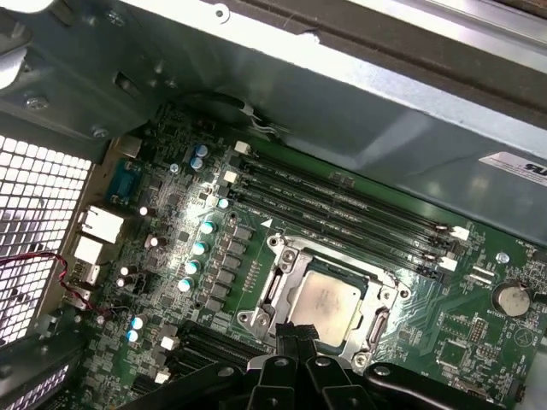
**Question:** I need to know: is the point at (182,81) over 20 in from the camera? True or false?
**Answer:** false

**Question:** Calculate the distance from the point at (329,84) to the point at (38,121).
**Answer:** 4.7 in

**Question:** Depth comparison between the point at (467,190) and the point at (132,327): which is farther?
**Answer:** the point at (132,327)

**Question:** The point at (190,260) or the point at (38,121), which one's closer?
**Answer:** the point at (38,121)

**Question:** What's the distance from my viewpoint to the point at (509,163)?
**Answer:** 4.7 in

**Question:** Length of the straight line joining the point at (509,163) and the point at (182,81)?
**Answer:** 6.0 in

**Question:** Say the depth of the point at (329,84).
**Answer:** 4.7 in

